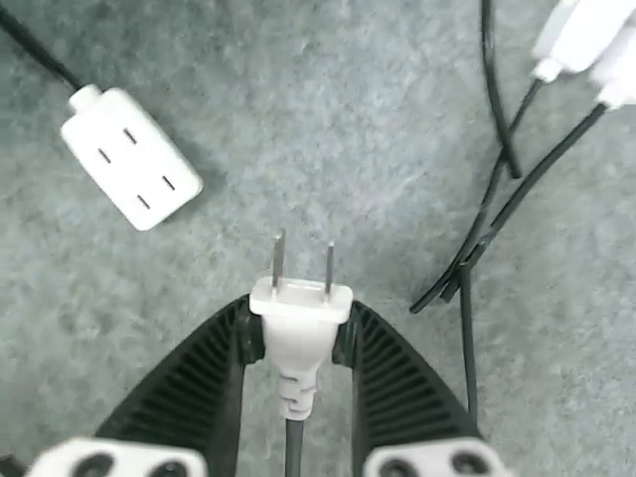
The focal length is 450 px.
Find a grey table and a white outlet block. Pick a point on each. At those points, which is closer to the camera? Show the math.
Grey table: at (328, 129), depth ≈ 20.3 cm
White outlet block: at (129, 159), depth ≈ 17.1 cm
Depths: 17.1 < 20.3
Closer: white outlet block
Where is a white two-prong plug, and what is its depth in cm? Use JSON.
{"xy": [298, 298], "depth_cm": 12.0}
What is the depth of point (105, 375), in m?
0.205
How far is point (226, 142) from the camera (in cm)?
19.6
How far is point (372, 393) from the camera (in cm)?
9.5
